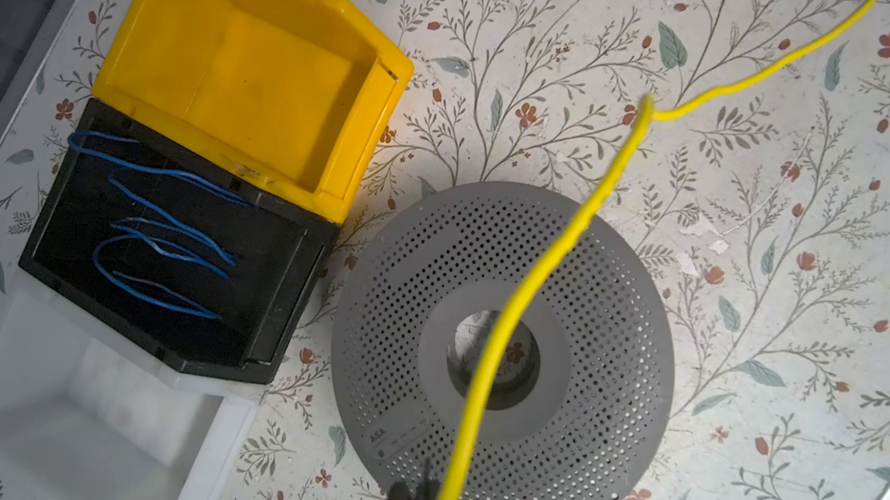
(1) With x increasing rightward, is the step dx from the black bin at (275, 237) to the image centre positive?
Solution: yes
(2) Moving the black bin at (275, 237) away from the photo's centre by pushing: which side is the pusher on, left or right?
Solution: right
